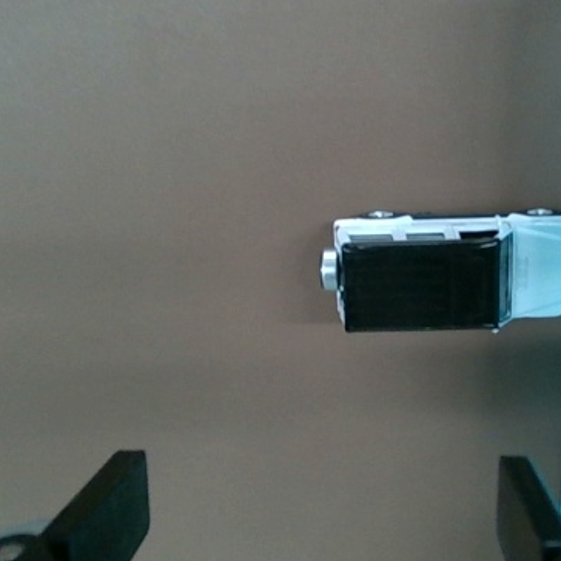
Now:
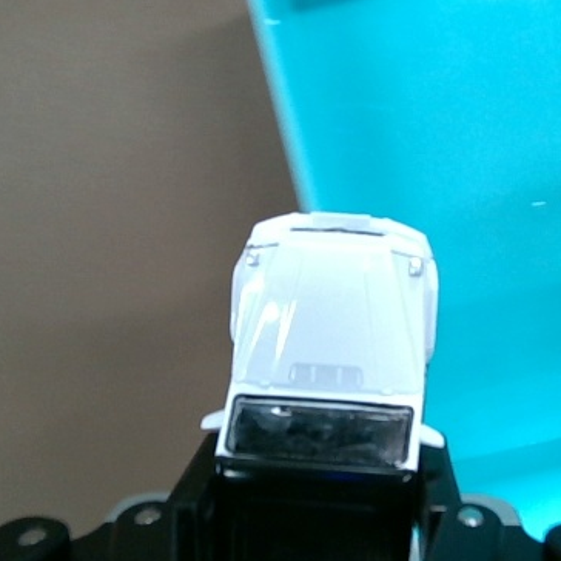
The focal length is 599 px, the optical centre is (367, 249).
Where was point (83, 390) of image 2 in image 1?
[247, 346]
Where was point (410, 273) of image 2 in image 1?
moved
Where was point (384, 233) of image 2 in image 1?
moved
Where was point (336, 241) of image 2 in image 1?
moved
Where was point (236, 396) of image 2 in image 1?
moved
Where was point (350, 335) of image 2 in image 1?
out of view
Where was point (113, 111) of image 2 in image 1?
[378, 54]
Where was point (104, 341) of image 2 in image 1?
[286, 299]
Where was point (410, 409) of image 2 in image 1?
moved
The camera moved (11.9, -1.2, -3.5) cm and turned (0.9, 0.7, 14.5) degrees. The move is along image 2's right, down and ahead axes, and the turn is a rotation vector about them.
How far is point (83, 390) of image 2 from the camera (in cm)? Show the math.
Same point in image 1: (247, 346)
Lens distortion: small
Corrected for the turn = (247, 346) rotated by (-0.9, -0.7, -14.5) degrees = (269, 384)
Shift in x = 269 − 83 = 186 px
Pixels from centre = 269 − 367 = -98 px
Depth = (focal length × move right − pixels from centre × move ahead) / shift = (599 × 11.9 − (-98) × (-3.5)) / 186 = (7128.1 − 343) / 186 = 6785.1 / 186 = 36.5 cm
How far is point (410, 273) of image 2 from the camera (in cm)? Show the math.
Same point in image 1: it moved, so can't triangulate
Estimated depth ≈ 14.1 cm
